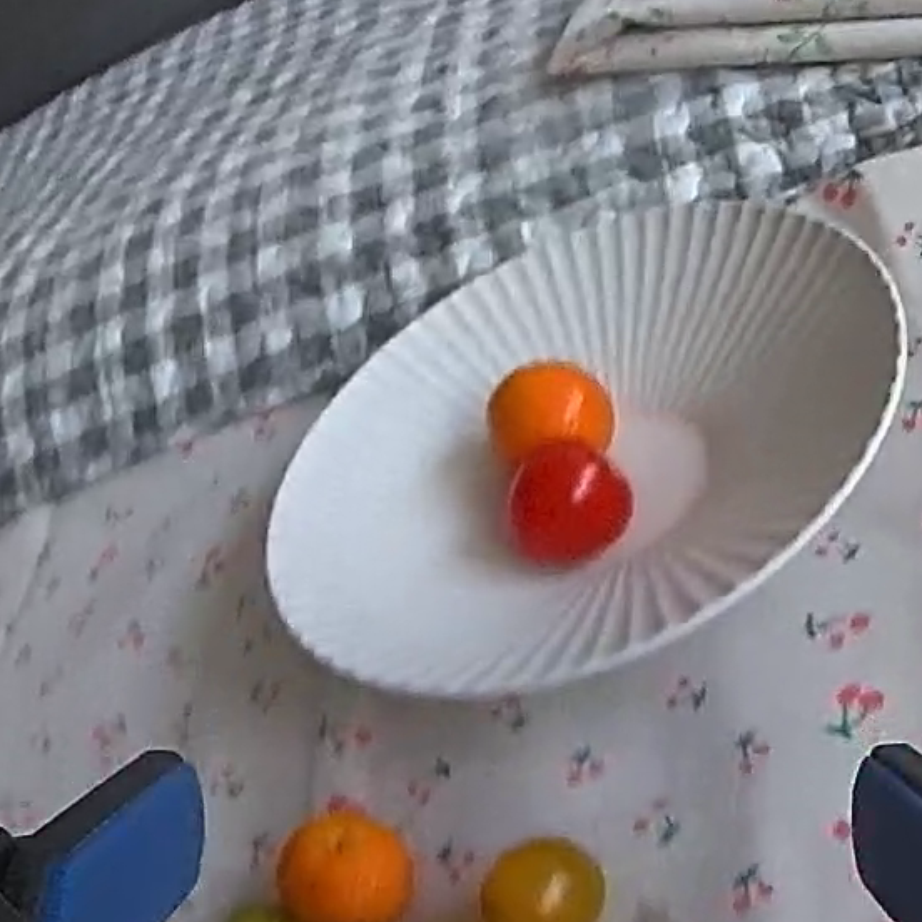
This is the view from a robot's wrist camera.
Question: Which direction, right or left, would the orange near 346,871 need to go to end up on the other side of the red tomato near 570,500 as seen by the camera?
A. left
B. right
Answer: B

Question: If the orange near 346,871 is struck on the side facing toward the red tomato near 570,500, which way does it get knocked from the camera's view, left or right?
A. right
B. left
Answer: B

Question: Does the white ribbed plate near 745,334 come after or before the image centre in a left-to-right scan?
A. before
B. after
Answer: B

